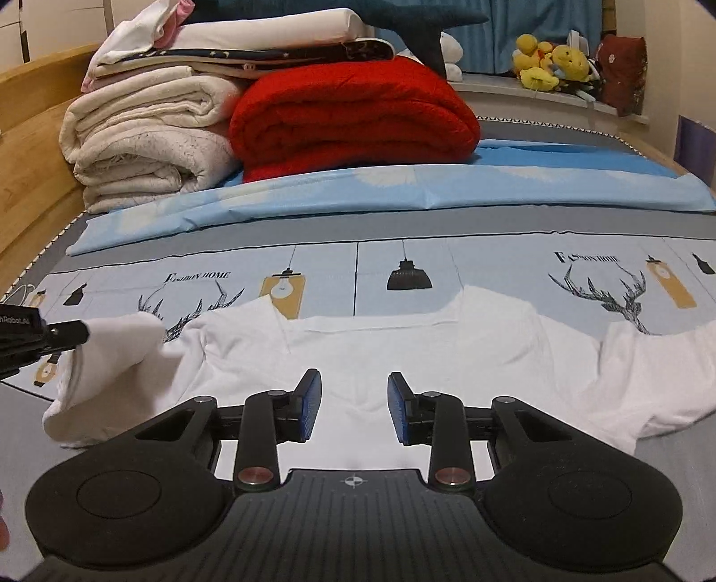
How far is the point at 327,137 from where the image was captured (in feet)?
2.240

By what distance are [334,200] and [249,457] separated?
576mm

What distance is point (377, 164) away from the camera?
2.380ft

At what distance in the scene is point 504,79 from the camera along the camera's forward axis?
1220mm

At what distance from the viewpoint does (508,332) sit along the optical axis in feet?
1.130

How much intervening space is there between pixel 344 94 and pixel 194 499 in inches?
28.16

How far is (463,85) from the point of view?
0.998 metres

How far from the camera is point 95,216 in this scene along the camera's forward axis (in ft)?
2.585

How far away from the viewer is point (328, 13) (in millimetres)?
573

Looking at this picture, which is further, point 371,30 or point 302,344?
point 371,30

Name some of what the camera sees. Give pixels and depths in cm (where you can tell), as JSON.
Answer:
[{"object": "small white T-shirt", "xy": [358, 349], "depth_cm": 35.3}, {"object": "folded red blanket", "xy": [354, 117], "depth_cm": 63.4}, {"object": "sleeve", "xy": [121, 354]}, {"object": "patterned bedsheet", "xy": [492, 269], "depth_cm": 43.2}, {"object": "light blue sheet", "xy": [448, 188], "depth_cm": 59.6}]

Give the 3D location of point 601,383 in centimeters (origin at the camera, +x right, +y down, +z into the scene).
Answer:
(25.8, 8.8, 27.3)

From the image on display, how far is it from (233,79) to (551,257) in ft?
2.682

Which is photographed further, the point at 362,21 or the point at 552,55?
the point at 552,55

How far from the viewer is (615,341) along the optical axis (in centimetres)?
30.5

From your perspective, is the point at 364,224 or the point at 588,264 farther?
the point at 364,224

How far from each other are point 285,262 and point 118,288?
32.5 centimetres

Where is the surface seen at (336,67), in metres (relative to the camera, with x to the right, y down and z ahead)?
(-0.041, -0.519, 0.618)
